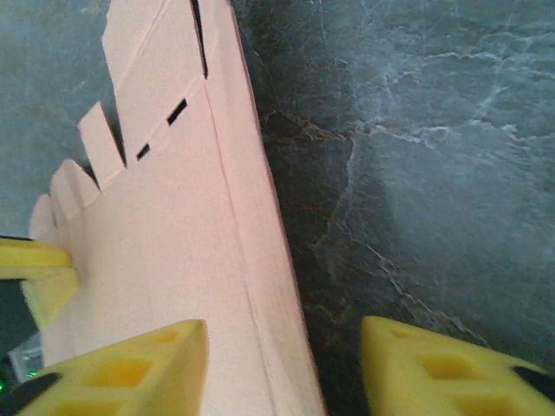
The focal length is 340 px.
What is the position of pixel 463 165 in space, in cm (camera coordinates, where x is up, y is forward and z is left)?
(1.0, 8.5, -4.6)

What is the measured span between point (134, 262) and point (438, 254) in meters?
0.172

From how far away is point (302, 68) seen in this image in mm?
116

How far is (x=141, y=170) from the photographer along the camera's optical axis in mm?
190

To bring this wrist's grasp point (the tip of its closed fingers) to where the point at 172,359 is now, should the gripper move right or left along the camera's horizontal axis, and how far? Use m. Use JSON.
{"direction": "left", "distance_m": 0.023}

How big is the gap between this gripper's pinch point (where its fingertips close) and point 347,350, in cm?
2.9

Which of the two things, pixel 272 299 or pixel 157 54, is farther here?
pixel 157 54

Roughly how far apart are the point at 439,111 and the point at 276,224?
62mm

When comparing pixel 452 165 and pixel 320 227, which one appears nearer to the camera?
pixel 452 165

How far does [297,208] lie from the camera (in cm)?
12.0

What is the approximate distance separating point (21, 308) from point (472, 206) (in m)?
0.231

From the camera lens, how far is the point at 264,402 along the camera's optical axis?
0.131 metres

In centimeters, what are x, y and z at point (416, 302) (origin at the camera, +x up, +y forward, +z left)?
(-2.7, 9.4, -3.8)

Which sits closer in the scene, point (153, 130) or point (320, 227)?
point (320, 227)

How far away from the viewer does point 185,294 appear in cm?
16.7

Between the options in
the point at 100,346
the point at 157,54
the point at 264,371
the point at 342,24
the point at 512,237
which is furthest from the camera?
the point at 100,346

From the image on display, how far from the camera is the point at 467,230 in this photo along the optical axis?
8.5 centimetres

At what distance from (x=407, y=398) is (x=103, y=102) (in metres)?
0.234

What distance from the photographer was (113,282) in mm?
223

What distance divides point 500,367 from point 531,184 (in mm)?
41

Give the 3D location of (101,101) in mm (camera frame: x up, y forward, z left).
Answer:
(68, 222, 118)

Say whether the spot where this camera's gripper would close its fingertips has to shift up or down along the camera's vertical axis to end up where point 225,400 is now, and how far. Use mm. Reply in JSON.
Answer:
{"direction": "down", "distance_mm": 51}

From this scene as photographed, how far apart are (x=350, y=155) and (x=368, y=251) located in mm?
30

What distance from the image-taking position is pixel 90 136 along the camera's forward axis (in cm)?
23.0

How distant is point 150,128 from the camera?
0.592ft

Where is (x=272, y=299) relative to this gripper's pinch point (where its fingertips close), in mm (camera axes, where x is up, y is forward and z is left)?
(1, 31, 3)

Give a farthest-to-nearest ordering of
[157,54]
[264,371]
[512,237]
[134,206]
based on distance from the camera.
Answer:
1. [134,206]
2. [157,54]
3. [264,371]
4. [512,237]
